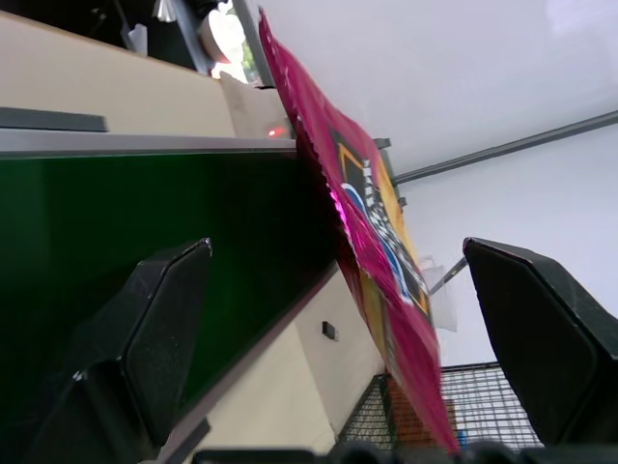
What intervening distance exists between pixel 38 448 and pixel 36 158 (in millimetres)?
67

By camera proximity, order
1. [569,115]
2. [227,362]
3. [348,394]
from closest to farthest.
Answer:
[227,362] → [348,394] → [569,115]

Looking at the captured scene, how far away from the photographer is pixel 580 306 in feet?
0.22

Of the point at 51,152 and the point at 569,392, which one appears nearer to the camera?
the point at 569,392

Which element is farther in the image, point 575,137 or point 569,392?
point 575,137

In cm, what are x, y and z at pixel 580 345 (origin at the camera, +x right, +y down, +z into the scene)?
(4.6, 1.9, 6.3)

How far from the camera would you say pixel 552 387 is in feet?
0.23

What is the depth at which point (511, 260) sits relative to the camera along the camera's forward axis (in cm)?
8.2

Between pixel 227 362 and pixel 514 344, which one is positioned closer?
pixel 514 344

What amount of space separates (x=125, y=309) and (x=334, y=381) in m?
0.37

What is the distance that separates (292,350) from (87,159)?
27.2 centimetres

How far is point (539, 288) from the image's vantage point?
0.240ft

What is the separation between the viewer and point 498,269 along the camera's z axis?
8.8 cm

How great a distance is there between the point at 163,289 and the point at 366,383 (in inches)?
17.83

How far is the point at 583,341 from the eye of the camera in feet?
0.20

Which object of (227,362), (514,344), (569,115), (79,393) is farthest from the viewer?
(569,115)

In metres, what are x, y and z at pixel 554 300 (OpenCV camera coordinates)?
(0.045, 0.012, 0.070)

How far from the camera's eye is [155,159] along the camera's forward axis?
11.8 centimetres

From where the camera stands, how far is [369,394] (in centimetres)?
45.9

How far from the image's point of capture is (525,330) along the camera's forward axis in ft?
0.26

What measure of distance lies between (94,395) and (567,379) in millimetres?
78

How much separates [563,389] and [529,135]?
96.3cm

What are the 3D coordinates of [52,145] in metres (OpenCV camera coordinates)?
(-0.064, -0.022, 0.094)
